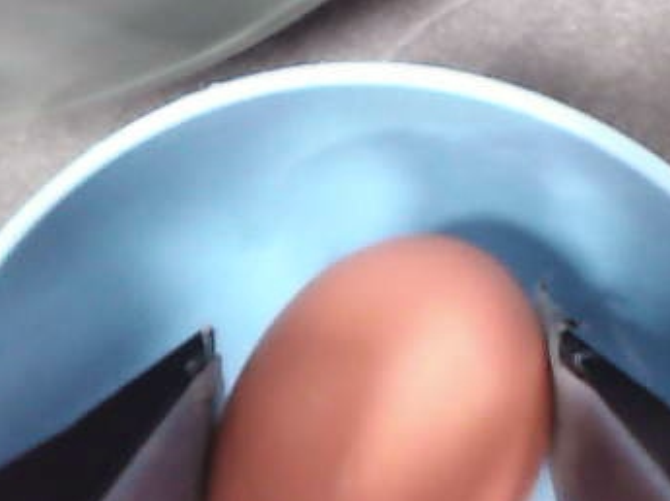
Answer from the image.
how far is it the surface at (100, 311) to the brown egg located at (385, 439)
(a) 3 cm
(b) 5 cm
(b)
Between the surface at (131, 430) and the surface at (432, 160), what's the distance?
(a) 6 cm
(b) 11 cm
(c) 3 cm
(a)
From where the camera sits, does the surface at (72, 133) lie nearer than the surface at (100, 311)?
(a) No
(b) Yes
(a)
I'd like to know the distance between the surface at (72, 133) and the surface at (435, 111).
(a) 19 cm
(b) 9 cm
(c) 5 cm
(b)
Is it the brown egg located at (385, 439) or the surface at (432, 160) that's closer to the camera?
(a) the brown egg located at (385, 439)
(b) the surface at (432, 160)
(a)
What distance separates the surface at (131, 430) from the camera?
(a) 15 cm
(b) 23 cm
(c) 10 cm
(c)
